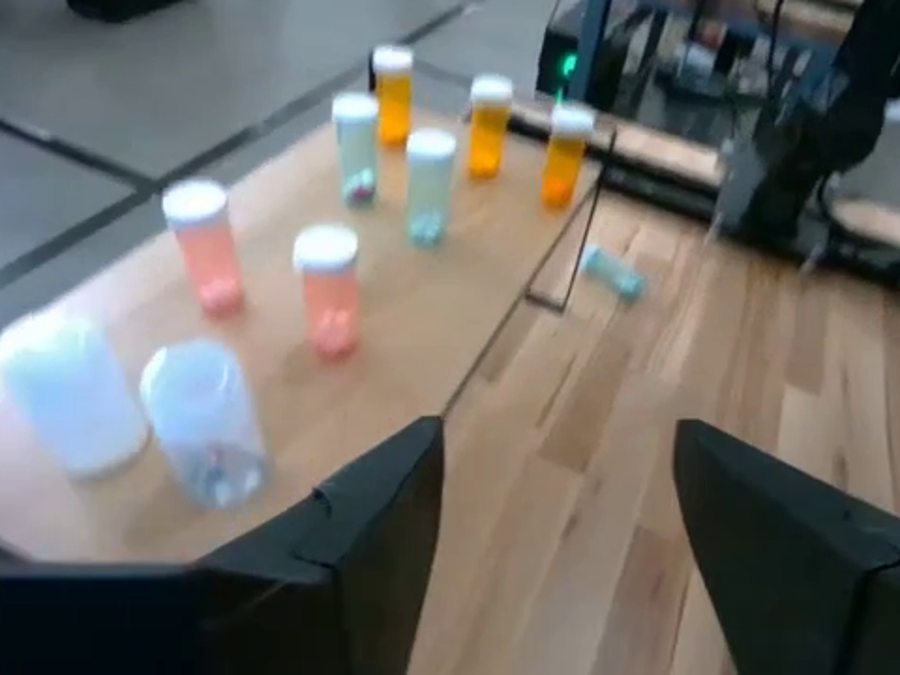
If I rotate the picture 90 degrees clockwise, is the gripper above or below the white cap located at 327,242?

Below

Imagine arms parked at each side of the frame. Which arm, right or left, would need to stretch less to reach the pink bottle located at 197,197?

Left

